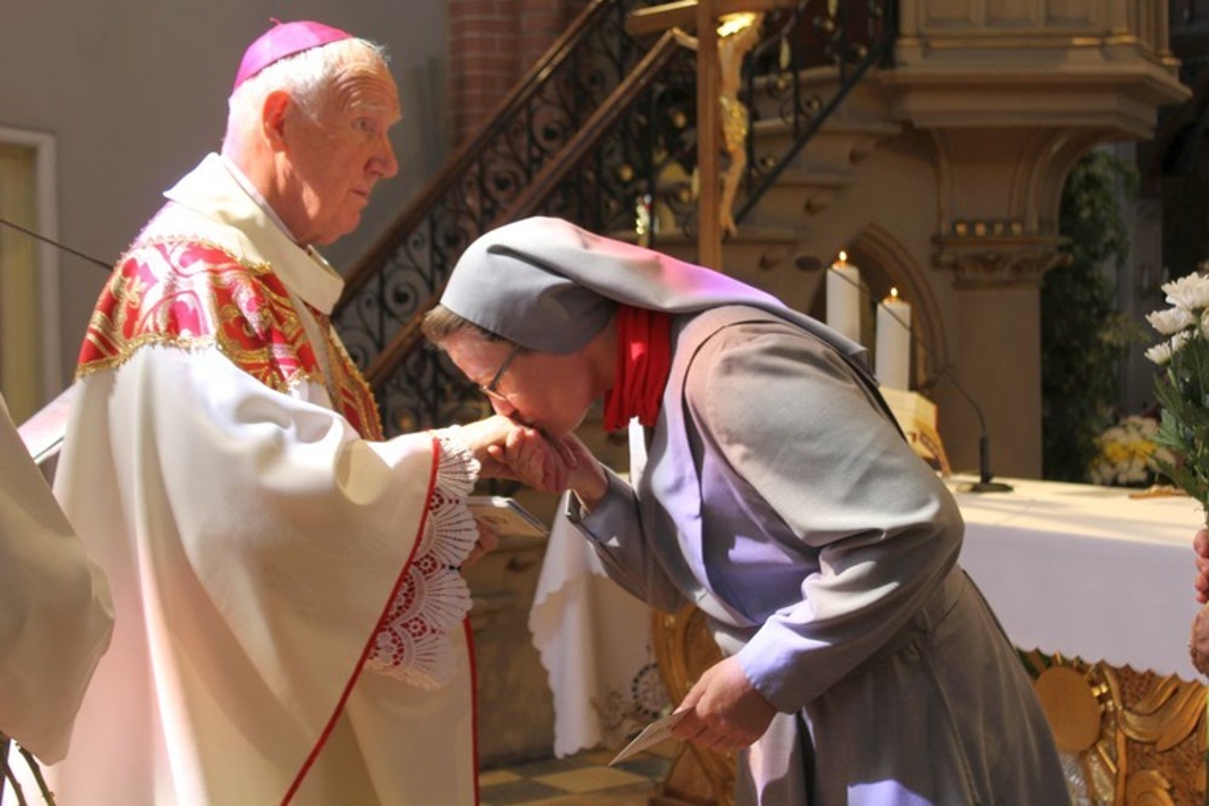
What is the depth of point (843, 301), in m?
4.547
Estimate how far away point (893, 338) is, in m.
4.676
